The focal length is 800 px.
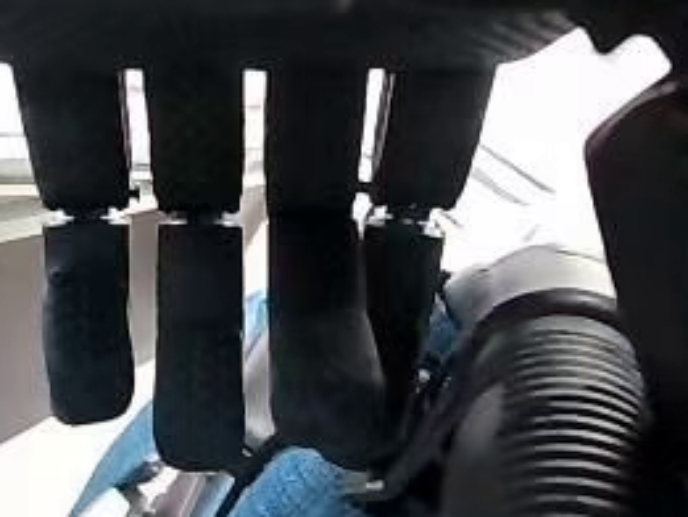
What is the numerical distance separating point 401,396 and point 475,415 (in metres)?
0.029

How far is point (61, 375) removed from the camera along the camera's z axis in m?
0.122

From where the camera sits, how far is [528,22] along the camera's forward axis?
86 mm

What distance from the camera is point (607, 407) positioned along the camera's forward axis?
0.287 feet

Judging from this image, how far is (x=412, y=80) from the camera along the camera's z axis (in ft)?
0.370

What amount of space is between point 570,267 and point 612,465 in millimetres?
46

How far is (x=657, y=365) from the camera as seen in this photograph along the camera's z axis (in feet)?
0.268

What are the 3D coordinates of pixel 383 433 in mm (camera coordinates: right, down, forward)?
(6, 26, 118)

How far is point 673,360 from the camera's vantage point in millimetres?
79

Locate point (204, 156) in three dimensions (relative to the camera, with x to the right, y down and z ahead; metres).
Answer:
(-0.021, -0.015, 0.122)

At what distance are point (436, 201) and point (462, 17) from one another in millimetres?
47

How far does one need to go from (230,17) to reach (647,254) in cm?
4.4

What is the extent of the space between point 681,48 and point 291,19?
35mm

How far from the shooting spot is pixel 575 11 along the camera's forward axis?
3.19 inches

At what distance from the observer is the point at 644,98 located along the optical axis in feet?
0.253

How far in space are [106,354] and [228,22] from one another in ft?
0.214

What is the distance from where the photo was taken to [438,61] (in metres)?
0.094

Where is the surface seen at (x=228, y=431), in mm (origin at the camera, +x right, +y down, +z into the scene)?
(-19, 28, 126)
